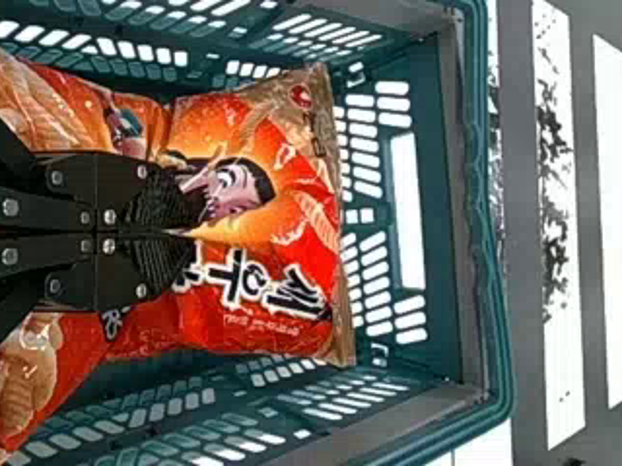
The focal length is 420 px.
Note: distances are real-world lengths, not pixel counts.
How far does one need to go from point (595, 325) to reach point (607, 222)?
2.075ft

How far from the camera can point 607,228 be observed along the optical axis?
247.3 centimetres

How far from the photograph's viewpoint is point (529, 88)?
78.60 inches

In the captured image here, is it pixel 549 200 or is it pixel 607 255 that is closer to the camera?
pixel 549 200

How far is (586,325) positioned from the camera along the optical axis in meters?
2.263

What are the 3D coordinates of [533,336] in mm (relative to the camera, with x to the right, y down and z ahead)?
(1049, 491, 1943)

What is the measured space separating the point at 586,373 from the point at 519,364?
2.281 feet

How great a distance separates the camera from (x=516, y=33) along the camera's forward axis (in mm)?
1942

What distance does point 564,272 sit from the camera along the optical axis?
213.7cm

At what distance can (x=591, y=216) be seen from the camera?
2349 millimetres

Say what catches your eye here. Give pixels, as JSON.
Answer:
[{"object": "red snack bag", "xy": [292, 224]}]

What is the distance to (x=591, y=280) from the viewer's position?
91.47 inches

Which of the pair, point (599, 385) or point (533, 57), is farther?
point (599, 385)

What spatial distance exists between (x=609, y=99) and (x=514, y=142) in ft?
4.000

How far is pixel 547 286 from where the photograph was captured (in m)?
2.029

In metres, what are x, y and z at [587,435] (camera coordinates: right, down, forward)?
(1.519, 1.116, 2.245)

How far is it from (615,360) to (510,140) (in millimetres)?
1644
